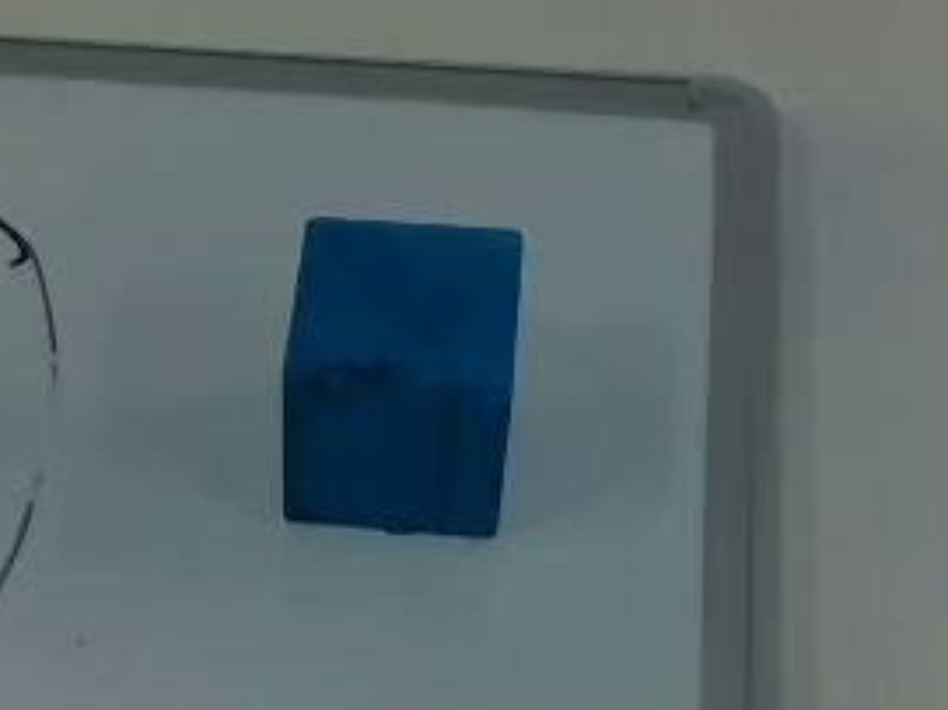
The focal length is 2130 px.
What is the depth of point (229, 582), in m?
0.474
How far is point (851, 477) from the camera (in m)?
0.494
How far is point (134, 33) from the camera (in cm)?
61.2
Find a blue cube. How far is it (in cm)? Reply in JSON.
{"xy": [407, 309], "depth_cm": 45.6}
